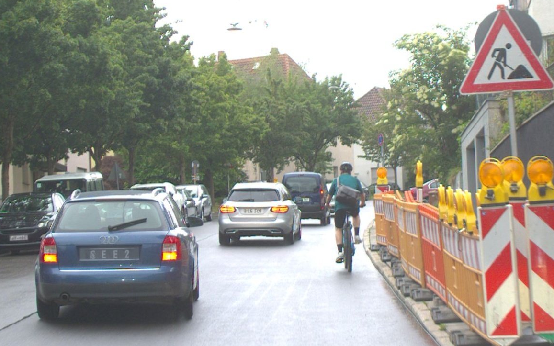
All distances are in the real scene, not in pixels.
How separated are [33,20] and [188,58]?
99.9 ft

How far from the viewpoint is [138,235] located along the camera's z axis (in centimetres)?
1697

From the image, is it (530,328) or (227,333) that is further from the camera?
(227,333)

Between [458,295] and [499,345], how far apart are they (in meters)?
2.85

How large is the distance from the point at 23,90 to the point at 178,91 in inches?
658

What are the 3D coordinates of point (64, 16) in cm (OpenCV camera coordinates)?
(-536, -393, 4137)

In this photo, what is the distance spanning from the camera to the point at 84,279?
664 inches

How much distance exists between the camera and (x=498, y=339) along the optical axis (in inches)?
569

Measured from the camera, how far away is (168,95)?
201 feet

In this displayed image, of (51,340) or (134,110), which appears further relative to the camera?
(134,110)

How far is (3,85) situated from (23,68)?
6.34ft

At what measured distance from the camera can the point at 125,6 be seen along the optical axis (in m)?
53.9

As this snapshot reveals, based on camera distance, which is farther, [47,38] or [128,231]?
[47,38]

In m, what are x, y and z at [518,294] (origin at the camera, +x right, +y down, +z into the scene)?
(1.89, 0.94, 12.93)

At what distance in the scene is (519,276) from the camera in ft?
42.4

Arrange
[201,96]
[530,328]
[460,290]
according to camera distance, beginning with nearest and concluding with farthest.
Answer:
[530,328] < [460,290] < [201,96]

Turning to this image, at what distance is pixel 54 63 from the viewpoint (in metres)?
40.7

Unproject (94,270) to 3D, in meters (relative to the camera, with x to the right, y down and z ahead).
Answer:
(-1.89, 1.00, 16.90)

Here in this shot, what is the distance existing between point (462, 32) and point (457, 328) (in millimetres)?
31768

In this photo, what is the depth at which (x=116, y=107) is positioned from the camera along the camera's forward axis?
52652 mm

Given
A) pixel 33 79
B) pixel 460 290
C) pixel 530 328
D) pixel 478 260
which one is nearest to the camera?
pixel 530 328

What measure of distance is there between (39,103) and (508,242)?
32.9m

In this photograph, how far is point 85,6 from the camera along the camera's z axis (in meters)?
45.9
